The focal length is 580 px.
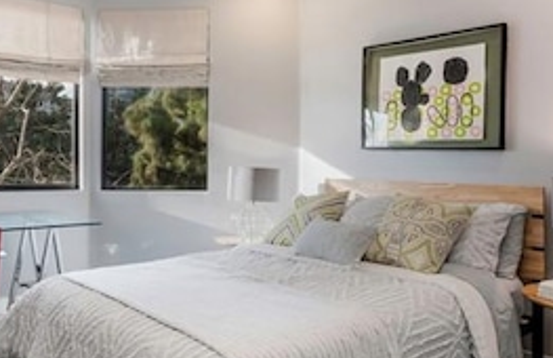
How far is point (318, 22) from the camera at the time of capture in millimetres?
4510

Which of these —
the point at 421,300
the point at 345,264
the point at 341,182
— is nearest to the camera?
the point at 421,300

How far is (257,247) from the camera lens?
3.41 meters

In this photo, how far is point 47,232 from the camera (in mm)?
4458

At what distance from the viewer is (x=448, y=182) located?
142 inches

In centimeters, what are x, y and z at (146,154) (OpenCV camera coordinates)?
(-108, -20, 485)

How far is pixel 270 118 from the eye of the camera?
15.4 ft

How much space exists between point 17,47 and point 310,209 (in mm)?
2585

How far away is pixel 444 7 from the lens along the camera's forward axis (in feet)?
11.9

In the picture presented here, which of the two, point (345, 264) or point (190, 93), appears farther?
point (190, 93)

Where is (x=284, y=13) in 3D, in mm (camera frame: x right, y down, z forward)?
(74, -1338, 4688)

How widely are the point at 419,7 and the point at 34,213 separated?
3.11 meters

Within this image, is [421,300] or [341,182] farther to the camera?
[341,182]

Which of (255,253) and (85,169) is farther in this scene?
(85,169)

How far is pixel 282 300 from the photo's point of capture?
2315mm

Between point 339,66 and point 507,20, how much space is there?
133 centimetres

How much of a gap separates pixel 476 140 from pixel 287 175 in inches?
66.6

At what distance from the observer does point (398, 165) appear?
392 cm

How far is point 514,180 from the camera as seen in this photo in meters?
3.30

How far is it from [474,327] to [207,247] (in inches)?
107

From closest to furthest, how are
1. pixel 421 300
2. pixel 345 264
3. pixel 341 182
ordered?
pixel 421 300 → pixel 345 264 → pixel 341 182

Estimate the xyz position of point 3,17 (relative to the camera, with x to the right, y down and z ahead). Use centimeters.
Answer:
(-201, -119, 431)

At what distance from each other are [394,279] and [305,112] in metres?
2.27
